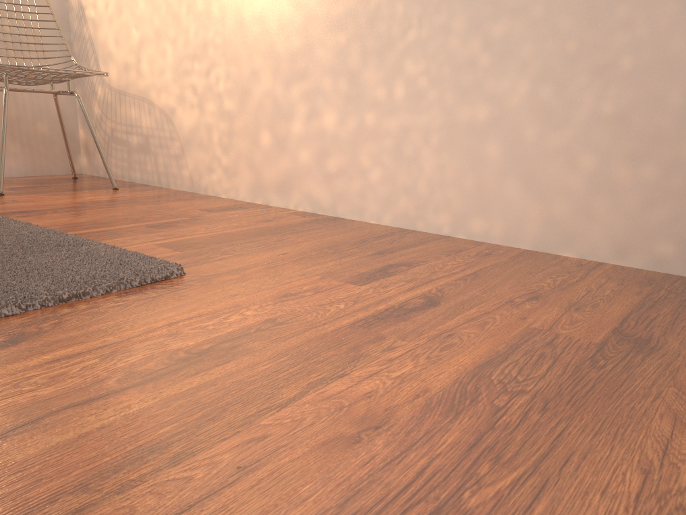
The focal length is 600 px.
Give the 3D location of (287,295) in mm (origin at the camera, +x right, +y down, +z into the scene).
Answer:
(-112, 78, 1205)

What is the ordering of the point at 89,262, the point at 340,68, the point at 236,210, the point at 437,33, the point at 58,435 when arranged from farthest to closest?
the point at 236,210 → the point at 340,68 → the point at 437,33 → the point at 89,262 → the point at 58,435

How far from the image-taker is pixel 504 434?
2.29 ft

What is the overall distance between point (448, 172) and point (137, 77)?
1.57 m

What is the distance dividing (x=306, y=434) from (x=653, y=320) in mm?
824

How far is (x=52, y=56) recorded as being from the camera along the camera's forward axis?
2894 millimetres

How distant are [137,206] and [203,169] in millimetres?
457

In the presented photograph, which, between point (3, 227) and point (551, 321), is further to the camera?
point (3, 227)

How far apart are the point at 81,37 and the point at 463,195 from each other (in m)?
2.08

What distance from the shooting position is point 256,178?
7.85 ft

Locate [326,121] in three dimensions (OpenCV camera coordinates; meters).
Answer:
(-0.06, -0.48, 2.15)

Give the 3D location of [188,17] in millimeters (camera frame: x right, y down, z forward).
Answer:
(-615, -951, 2472)

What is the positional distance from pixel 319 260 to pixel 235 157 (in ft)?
3.53

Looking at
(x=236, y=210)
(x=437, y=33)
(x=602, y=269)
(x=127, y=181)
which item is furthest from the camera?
(x=127, y=181)

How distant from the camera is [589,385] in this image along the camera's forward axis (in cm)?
85

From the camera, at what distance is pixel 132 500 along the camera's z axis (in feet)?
1.77

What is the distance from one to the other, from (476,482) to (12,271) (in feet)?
3.36

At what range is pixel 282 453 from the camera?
634 millimetres

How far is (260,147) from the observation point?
2357mm

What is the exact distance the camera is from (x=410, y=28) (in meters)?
1.92

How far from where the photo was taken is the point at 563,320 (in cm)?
115

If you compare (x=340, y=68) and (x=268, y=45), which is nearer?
(x=340, y=68)

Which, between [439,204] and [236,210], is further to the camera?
[236,210]
